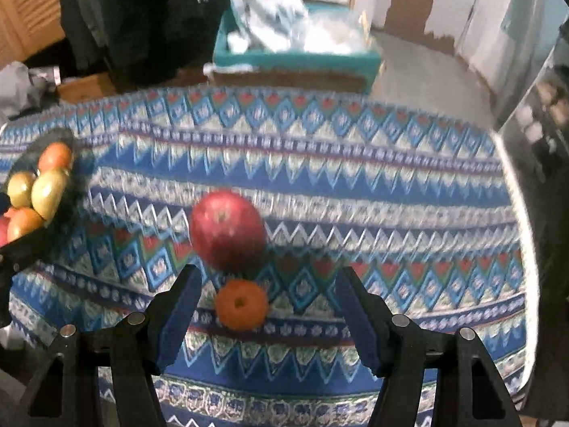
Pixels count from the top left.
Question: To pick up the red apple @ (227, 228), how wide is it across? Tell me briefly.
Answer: The red apple @ (227, 228): about 6.4 cm.

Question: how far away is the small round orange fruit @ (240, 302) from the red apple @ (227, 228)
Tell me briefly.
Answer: 6.0 cm or so.

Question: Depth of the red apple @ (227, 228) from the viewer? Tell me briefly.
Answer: Maybe 19.7 cm.

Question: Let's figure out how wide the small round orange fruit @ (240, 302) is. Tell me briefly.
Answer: 4.4 cm or so.

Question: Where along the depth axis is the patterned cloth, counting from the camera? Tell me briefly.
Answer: I'd estimate 26.8 cm.

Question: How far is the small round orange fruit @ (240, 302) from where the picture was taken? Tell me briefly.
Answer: Its depth is about 18.4 cm.

